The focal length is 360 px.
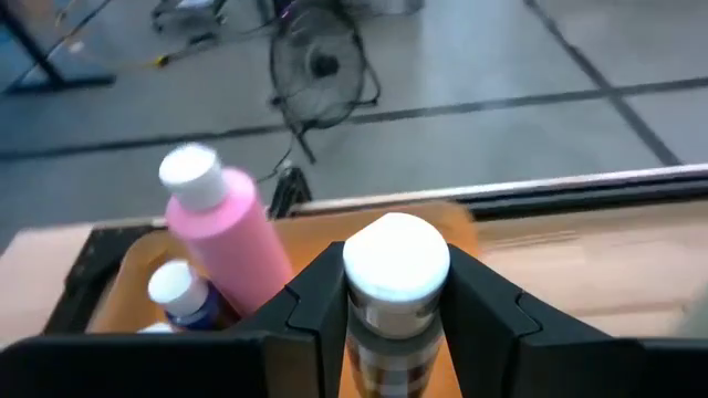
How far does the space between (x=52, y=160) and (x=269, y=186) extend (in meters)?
1.285

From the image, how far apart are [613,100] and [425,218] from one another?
1.984 metres

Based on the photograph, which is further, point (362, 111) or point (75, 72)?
point (75, 72)

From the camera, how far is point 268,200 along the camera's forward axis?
1.544 meters

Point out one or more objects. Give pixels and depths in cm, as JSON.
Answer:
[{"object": "tall pink bottle", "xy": [227, 222], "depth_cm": 18.3}, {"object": "small white-capped paint bottle", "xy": [395, 290], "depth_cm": 8.4}]

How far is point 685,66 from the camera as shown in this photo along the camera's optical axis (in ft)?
6.080

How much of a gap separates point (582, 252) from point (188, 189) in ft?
1.003

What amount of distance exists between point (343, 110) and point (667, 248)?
1.544 meters

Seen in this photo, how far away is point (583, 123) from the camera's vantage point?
1663 mm

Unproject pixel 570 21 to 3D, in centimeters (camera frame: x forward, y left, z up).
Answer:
(229.0, -138.3, 116.6)

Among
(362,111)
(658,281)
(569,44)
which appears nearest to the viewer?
(658,281)

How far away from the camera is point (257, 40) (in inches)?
102.03

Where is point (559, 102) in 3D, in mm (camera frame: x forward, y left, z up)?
(1786, -1019, 501)

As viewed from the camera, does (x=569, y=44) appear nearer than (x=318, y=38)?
No

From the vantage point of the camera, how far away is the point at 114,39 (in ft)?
9.374

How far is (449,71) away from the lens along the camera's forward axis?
2071 millimetres

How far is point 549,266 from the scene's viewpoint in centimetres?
29.7

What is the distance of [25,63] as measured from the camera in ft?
8.481
